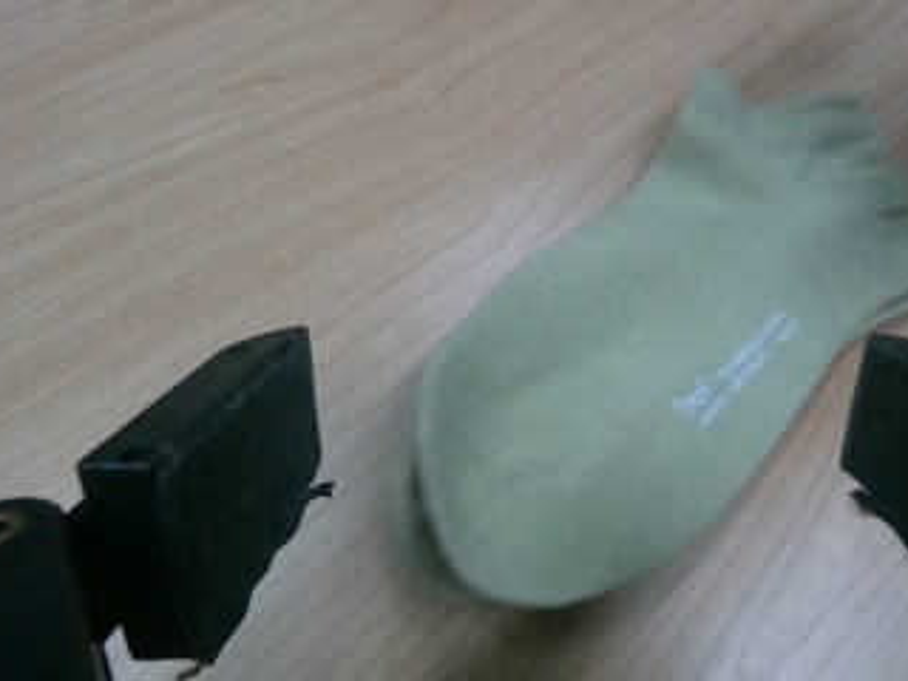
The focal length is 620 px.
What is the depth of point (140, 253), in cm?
17.1
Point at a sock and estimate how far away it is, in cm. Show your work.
Pixel: (619, 381)
Edges: (545, 250), (756, 461)
Span in the image = sqrt((756 - 545)^2 + (461 - 250)^2) = 298 px
True span: about 7.7 cm
Distance = focal length * true span / span in the image = 620 * 7.7 / 298 = 16.0 cm
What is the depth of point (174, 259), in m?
0.17
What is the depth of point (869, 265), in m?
0.18
